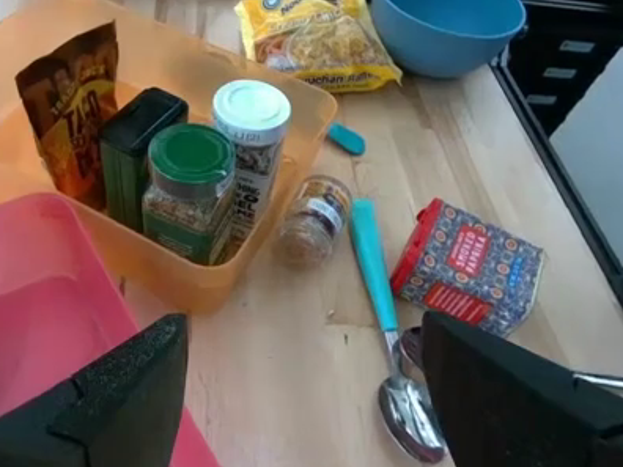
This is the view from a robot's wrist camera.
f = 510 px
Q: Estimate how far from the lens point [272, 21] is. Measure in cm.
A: ~47.6 cm.
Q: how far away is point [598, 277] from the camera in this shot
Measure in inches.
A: ~16.5 in.
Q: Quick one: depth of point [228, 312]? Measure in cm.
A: ~32.7 cm.
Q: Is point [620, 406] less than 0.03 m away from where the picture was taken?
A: No.
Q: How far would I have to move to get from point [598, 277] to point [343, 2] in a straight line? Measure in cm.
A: ~33.1 cm.
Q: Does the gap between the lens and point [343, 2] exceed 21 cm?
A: Yes.
